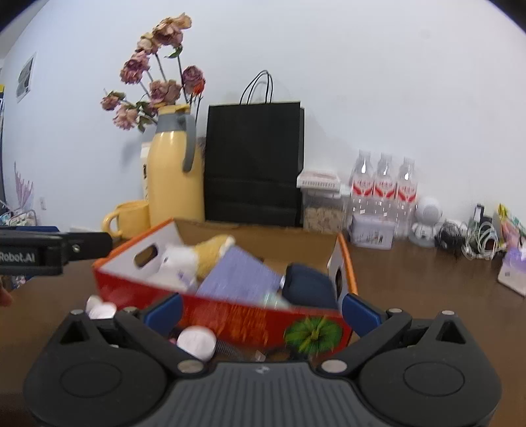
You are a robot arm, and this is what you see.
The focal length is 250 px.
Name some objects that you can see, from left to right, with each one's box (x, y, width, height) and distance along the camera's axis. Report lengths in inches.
red cardboard box: [93, 220, 264, 132]; 10.0 in
dried pink flower: [100, 94, 20, 17]; 21.7 in
yellow mug: [101, 200, 49, 39]; 20.9 in
dried pink flower: [113, 105, 25, 25]; 19.9 in
dried pink flower: [120, 51, 30, 33]; 17.3 in
dried pink flower: [137, 33, 23, 21]; 16.7 in
yellow thermos jug: [147, 104, 57, 122]; 19.2 in
yellow and white plush toy: [148, 235, 87, 57]; 14.3 in
dried pink flower: [150, 80, 31, 26]; 19.0 in
white round lid: [177, 326, 40, 36]; 9.1 in
dried pink flower: [182, 65, 22, 29]; 18.5 in
black paper bag: [204, 102, 100, 124]; 22.9 in
clear plastic container: [302, 185, 48, 49]; 22.0 in
clear plastic bottle: [347, 150, 27, 77]; 23.1 in
clear plastic bottle: [373, 153, 23, 63]; 22.5 in
clear plastic bottle: [394, 157, 24, 81]; 21.6 in

